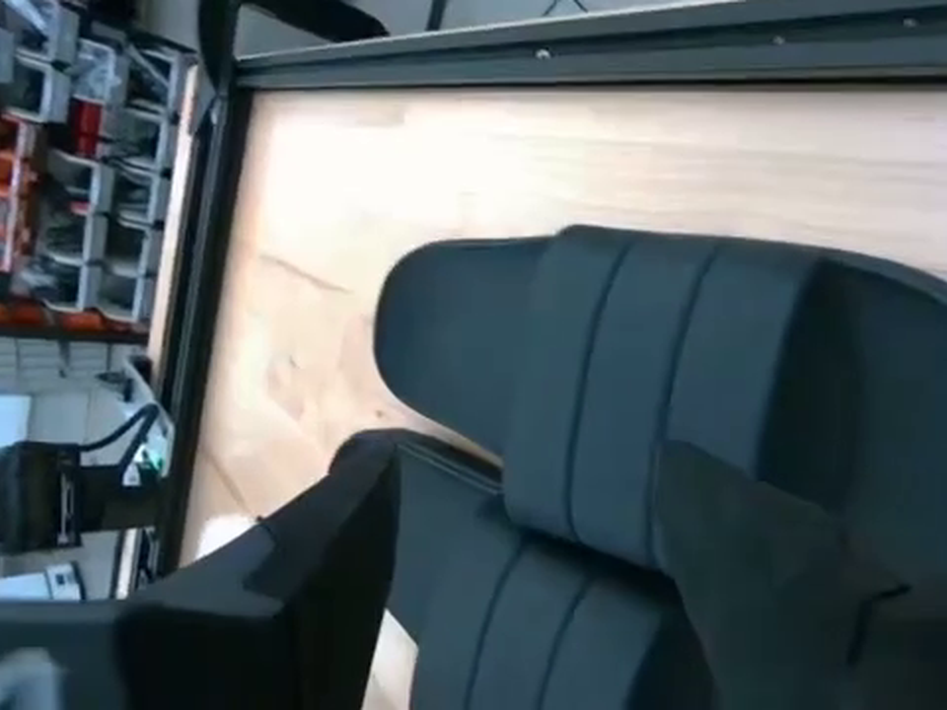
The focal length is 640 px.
Aiming the tool tip at the ribbed black strap at x=661, y=312 without moving forward requires 3.8cm right and 1.1cm up.
The range from the camera to the ribbed black strap at x=661, y=312 is 15.9cm.
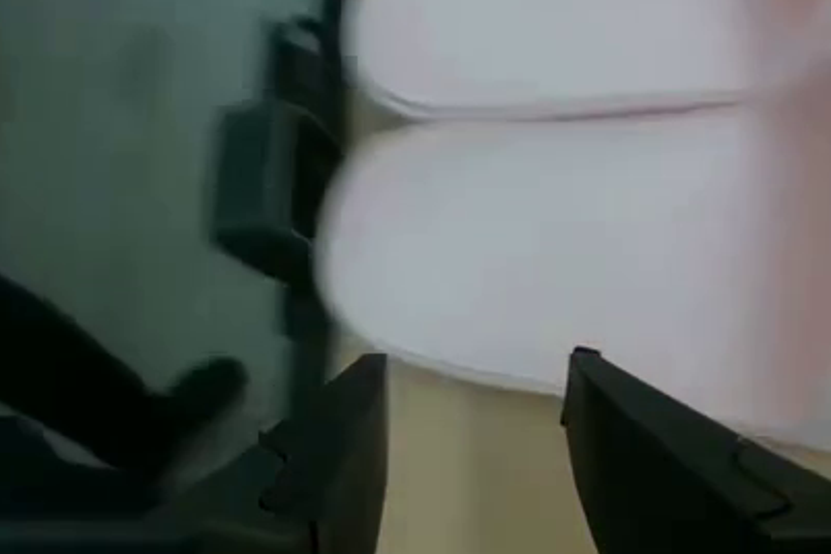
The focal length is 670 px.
Aiming the tool tip at the pink slide at x=794, y=249 without moving forward requires 8.6cm right and 0.2cm up.
The range from the camera to the pink slide at x=794, y=249 is 16.6cm.
